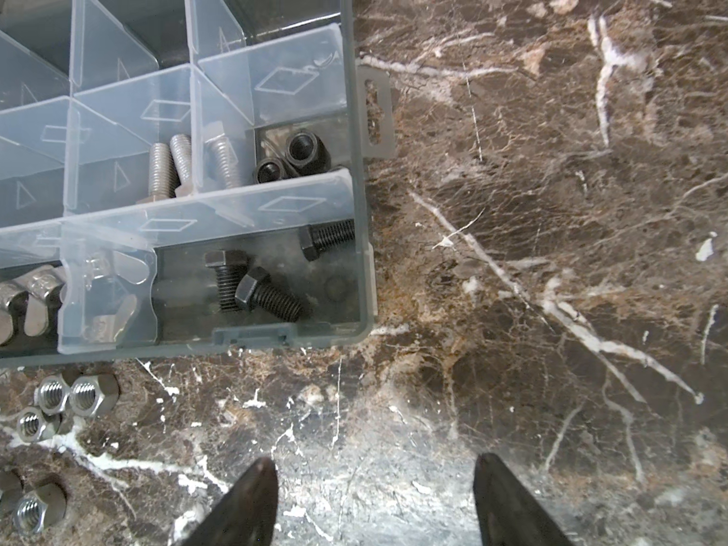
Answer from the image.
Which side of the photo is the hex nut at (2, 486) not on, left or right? Right
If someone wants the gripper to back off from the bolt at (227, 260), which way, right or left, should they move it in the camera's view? Right
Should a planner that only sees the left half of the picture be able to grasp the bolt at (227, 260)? Yes
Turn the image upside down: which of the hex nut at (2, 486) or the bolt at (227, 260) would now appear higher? The hex nut
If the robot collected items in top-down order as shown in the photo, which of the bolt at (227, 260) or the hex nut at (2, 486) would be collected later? The hex nut
